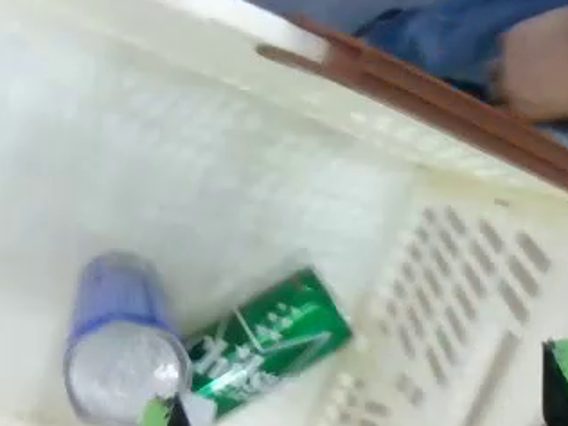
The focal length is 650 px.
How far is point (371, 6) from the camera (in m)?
1.20
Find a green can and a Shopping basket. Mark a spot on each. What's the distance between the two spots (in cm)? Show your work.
Green can: pixel (272, 338), depth ~ 35.5 cm
Shopping basket: pixel (480, 115), depth ~ 19.5 cm
Offset in the image plane ~ 13.3 cm
Depth offset = 35.5 - 19.5 = 16.0 cm
Total distance = sqrt(offset in the image plane**2 + depth offset**2) = sqrt(13.3**2 + 16.0**2) = 20.8 cm
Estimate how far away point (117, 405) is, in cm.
24.2
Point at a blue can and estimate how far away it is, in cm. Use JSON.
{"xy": [121, 328], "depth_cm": 24.2}
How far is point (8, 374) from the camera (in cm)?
34.8
